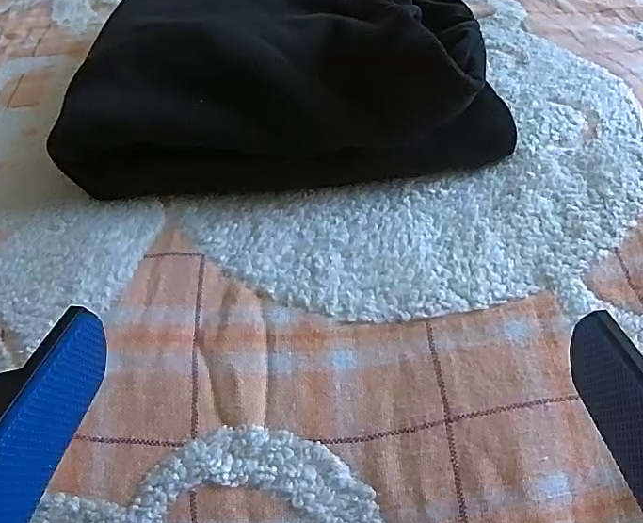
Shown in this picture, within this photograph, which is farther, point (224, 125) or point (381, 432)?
point (224, 125)

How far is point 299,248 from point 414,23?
10.3cm

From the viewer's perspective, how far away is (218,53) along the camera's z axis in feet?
0.765

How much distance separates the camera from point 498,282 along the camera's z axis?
210 mm

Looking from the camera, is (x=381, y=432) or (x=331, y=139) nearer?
(x=381, y=432)

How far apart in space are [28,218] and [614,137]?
11.23 inches

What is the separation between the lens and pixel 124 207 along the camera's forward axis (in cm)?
24.8

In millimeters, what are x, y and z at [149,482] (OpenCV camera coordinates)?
(-54, 72, 169)

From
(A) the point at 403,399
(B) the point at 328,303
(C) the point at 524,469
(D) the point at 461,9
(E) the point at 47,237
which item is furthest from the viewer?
(D) the point at 461,9

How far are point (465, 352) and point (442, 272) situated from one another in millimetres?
36

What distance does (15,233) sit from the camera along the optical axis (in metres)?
0.242

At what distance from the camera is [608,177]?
0.235m

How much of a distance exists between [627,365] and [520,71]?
27.8 centimetres

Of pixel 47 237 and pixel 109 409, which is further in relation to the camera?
pixel 47 237

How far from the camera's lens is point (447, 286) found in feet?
0.692

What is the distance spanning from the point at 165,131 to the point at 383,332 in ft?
0.389

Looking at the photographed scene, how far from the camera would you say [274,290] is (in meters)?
0.214

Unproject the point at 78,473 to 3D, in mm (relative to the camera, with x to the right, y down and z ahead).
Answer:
(-79, 73, 171)

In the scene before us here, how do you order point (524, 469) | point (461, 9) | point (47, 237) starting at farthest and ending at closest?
point (461, 9)
point (47, 237)
point (524, 469)

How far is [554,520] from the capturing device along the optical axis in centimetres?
15.3

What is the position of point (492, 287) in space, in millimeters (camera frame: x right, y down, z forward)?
(63, 11, 207)

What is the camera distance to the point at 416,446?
0.174 meters
